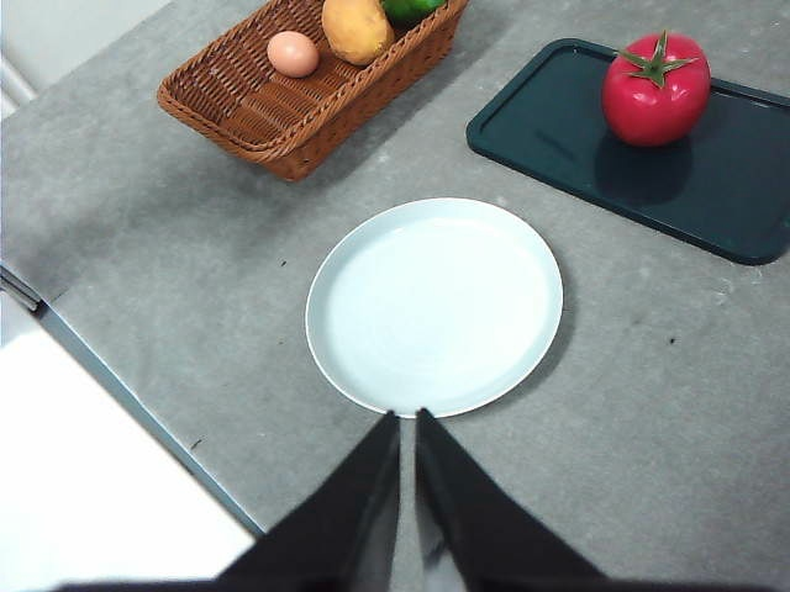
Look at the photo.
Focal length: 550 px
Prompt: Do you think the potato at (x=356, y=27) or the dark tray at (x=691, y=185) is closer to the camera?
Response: the dark tray

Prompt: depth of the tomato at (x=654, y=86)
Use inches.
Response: 15.6 in

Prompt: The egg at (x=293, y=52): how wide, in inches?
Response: 2.0 in

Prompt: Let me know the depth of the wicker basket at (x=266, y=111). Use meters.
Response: 0.582 m

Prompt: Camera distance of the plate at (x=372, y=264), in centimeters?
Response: 44.2 cm

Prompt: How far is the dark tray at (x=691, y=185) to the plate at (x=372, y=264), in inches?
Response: 9.8 in

